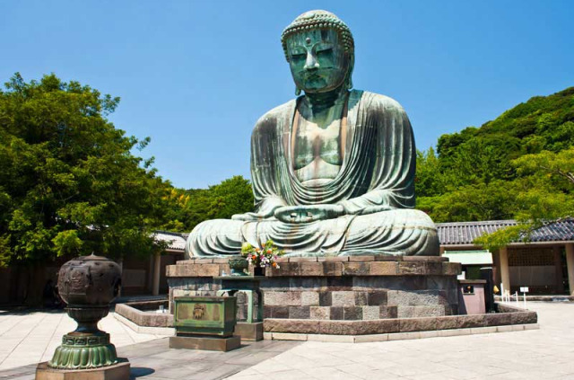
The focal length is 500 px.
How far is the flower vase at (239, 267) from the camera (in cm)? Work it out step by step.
Edge pixels: (229, 266), (248, 266)
Physical span ≈ 28.8 cm
Span in pixels = 248 − 229 = 19 px
Distance from the camera = focal length × physical span ÷ span in pixels = 500 × 28.8 ÷ 19 = 757.9 cm
